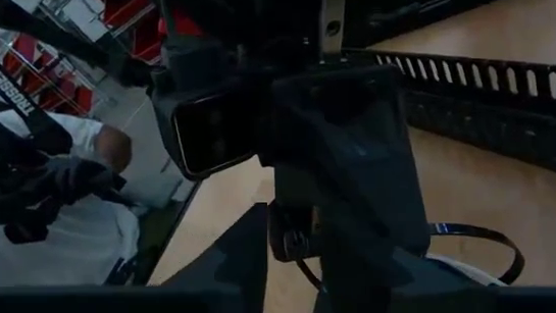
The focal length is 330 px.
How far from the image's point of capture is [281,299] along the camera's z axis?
0.279 metres

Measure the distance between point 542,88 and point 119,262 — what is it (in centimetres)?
45.0

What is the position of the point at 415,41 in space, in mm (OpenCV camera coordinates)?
(173, -146, 427)

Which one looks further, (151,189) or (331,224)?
(151,189)

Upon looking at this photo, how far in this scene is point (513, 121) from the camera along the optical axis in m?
0.237

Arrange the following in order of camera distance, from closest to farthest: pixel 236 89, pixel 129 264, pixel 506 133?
pixel 236 89 < pixel 506 133 < pixel 129 264

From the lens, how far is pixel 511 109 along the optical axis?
9.26 inches

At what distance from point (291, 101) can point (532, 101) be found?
220 mm

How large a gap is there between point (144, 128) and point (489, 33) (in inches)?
123.99

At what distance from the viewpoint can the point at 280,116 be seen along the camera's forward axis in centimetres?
15.0

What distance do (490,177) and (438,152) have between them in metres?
0.049

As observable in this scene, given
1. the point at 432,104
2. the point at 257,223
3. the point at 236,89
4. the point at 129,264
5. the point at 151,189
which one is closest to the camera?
the point at 257,223

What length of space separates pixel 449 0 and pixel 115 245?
830 mm

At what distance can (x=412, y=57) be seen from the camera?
336 mm

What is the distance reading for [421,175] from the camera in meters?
0.287

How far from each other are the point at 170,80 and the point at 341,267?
12.8cm

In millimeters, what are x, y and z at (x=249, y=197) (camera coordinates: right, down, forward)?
(-35, 49, 397)

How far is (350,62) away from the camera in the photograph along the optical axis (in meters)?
0.155

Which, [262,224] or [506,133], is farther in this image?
[506,133]

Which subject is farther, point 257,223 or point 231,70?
point 231,70

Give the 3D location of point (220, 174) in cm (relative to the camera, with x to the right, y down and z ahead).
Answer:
(-8.2, 2.6, 46.9)

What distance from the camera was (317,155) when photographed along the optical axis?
5.68 inches

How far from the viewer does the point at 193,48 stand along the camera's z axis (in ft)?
0.535
